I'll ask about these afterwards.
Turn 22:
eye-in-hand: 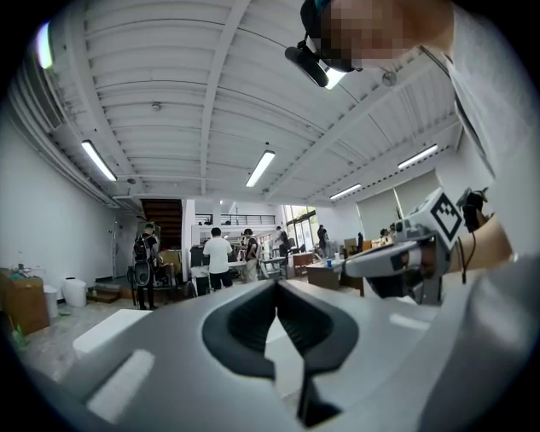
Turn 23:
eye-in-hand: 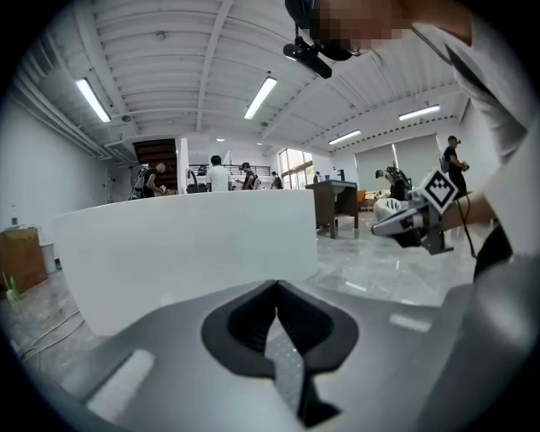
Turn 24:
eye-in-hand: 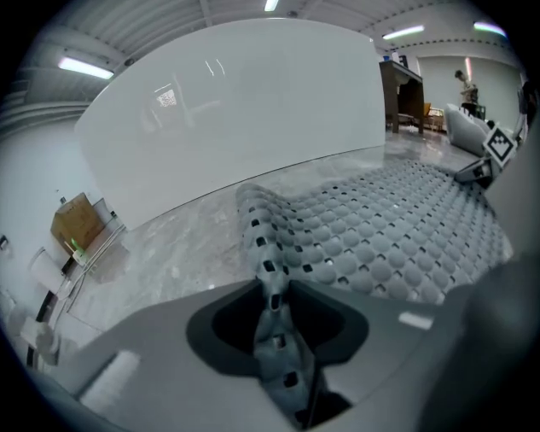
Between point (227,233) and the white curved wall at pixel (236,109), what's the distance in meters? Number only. 0.36
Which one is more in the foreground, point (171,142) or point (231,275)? point (231,275)
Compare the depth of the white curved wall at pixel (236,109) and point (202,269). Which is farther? white curved wall at pixel (236,109)
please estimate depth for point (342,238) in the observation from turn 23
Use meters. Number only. 1.47
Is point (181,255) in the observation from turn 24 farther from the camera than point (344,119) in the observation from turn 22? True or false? false
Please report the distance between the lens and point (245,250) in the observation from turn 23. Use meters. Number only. 0.55
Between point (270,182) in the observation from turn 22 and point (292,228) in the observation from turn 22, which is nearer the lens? point (270,182) in the observation from turn 22
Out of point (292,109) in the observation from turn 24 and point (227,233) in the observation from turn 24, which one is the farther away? point (292,109) in the observation from turn 24
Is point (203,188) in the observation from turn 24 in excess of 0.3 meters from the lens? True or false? true
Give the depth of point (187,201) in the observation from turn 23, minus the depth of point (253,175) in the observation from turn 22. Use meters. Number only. -2.06
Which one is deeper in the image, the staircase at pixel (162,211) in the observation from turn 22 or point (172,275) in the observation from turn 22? staircase at pixel (162,211) in the observation from turn 22
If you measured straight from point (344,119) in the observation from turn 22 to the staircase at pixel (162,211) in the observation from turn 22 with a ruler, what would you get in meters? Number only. 5.00
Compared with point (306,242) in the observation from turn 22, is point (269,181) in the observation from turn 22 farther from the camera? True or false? false
